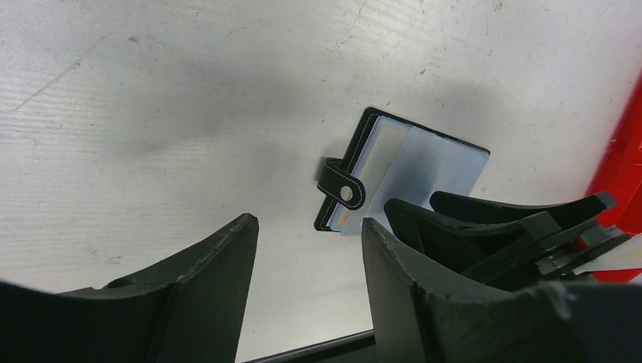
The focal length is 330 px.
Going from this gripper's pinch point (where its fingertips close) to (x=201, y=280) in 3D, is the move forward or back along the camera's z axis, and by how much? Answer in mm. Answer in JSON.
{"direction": "back", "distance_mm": 67}

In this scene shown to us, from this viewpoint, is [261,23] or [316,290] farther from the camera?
[316,290]

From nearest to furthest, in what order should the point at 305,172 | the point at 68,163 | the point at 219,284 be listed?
1. the point at 219,284
2. the point at 68,163
3. the point at 305,172

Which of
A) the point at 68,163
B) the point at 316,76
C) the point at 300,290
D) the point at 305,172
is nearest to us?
the point at 68,163

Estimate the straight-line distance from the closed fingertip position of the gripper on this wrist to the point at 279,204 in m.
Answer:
0.091

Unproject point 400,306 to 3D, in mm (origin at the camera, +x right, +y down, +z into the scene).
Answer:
(19, 28, 77)

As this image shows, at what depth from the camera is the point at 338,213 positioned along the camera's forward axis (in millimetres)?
264

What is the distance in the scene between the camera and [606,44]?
317 millimetres

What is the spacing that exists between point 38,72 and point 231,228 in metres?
0.113

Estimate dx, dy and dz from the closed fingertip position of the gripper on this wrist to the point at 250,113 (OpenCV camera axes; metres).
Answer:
(-0.036, -0.059, 0.044)

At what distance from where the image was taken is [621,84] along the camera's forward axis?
14.39 inches

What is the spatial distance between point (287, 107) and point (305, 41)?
4.0 cm

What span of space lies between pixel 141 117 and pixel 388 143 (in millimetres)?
160

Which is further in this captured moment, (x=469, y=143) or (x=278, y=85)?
(x=469, y=143)

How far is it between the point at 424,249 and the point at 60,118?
0.224 meters

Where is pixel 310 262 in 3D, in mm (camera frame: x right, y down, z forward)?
(-8, 66, 282)

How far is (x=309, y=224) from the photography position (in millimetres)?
259

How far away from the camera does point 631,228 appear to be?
454mm

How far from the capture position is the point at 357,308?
1.157 feet

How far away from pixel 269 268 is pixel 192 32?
177 millimetres

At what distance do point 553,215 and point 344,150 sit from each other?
142 mm

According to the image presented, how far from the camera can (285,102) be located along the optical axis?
200 mm

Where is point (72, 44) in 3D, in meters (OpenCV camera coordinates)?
(-0.108, -0.062, 0.142)

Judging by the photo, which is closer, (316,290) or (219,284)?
(219,284)

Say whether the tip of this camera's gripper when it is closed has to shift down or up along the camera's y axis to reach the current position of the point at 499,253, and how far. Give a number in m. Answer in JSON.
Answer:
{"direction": "down", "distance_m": 0.020}

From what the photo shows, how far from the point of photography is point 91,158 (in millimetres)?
168

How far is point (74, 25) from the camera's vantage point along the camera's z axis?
0.457 feet
